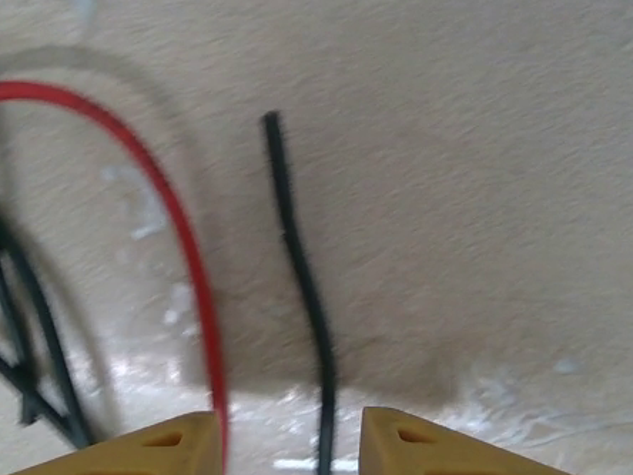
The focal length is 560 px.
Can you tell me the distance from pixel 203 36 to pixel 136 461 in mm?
66

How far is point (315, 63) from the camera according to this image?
9.3cm

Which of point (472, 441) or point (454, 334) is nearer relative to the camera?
point (472, 441)

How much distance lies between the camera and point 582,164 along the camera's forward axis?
96 millimetres

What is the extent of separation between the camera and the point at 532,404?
0.107 m

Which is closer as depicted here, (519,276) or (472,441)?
(472,441)

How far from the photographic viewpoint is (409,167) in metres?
0.097

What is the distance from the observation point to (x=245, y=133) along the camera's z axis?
0.097 metres

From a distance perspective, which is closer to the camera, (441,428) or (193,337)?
(441,428)

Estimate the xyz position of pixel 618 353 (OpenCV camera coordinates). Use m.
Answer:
(0.054, 0.021, 0.104)

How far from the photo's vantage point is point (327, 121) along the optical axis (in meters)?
0.096

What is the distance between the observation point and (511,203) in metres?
0.098

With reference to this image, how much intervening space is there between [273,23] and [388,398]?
71mm

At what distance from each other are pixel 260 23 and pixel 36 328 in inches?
2.83

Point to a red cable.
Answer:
(176, 214)

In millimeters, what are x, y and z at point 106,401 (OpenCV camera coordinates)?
(-42, 33, 111)

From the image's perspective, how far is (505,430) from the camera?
10.9 cm

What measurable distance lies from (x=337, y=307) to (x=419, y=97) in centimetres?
4.0
